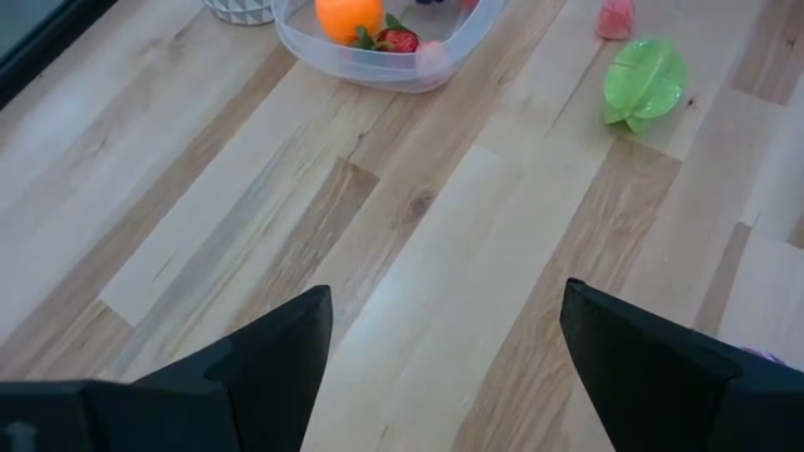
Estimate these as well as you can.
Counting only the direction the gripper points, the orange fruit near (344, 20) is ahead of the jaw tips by twenty-four centimetres.
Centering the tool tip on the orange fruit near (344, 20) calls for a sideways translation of six centimetres to the left.
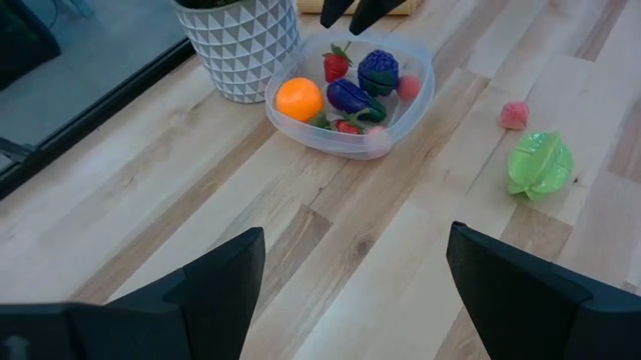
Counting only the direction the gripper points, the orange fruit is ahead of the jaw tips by twenty-six centimetres.
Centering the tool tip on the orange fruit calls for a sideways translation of four centimetres to the left.
